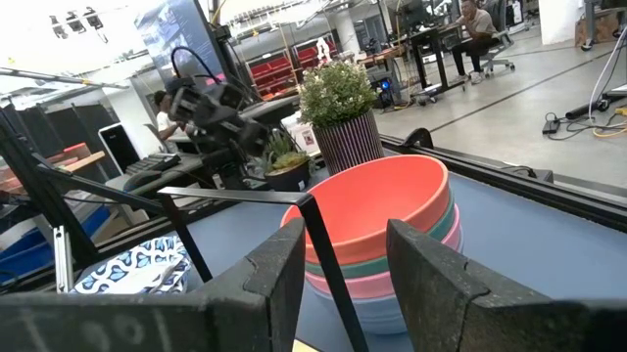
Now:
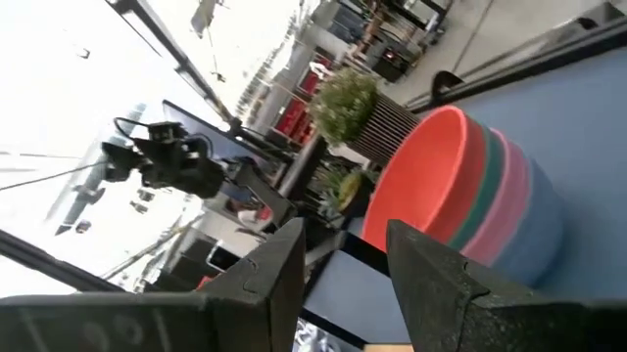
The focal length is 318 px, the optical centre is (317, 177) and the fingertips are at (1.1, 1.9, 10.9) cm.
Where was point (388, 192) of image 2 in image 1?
[330, 190]
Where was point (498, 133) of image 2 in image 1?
[456, 208]
